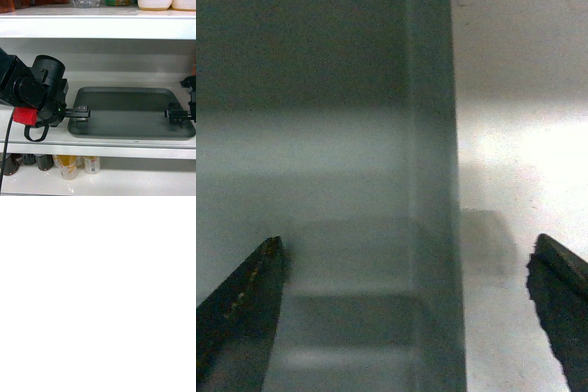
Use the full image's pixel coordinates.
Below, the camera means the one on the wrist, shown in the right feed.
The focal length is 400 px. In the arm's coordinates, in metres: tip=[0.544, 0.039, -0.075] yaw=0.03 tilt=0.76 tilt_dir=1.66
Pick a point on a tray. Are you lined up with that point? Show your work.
Tray: at (218, 62)
Where the gripper would land if it went straight down: (398, 248)
Gap right in the picture ≈ -0.051 m
Gap up in the picture ≈ 0.050 m
Picture right, in the arm's axes = (cos(yaw), sin(yaw)) = (cos(0.03), sin(0.03)) = (1.000, 0.030)
Picture up, in the arm's axes = (-sin(yaw), cos(yaw)) = (-0.030, 1.000)
Move = gap right × picture right + gap up × picture up = -0.051 × (1.000, 0.030) + 0.050 × (-0.030, 1.000) = (-0.052, 0.048) m
New position = tip + move = (0.544, 0.039) + (-0.052, 0.048) = (0.492, 0.087) m
Distance to move = √((-0.052)² + 0.048²) = 0.071 m
Lined up (within 0.02 m)? 0.071 ≥ 0.02, so no
